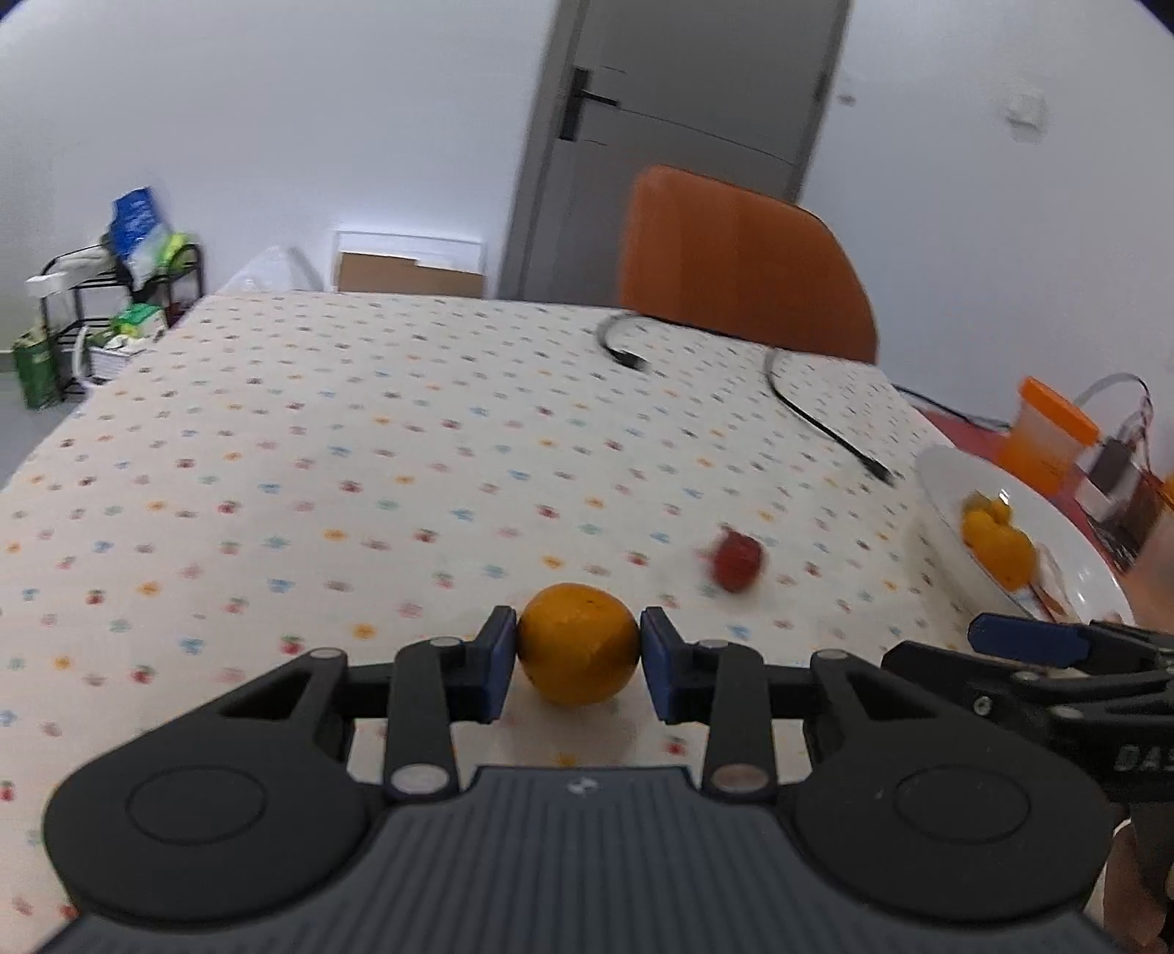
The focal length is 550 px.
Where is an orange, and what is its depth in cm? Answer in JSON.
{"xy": [579, 641], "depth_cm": 13.5}
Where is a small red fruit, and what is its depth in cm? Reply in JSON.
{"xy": [737, 561], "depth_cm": 22.3}
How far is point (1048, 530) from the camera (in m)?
0.308
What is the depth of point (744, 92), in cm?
129.9
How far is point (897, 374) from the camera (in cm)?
115.1
